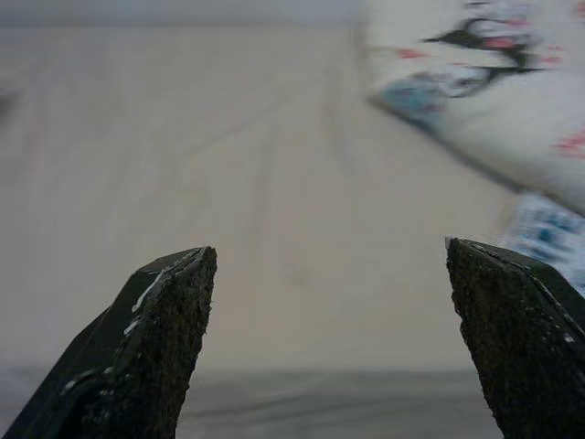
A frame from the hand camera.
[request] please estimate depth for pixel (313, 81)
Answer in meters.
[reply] 0.782 m
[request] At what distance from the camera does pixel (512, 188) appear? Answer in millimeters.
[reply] 516 mm
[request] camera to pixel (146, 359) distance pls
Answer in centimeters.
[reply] 6.3 cm
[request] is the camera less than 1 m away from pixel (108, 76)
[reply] yes
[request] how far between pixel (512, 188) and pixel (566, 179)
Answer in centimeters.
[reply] 6.9 cm
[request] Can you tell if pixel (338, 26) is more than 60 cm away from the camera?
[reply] yes
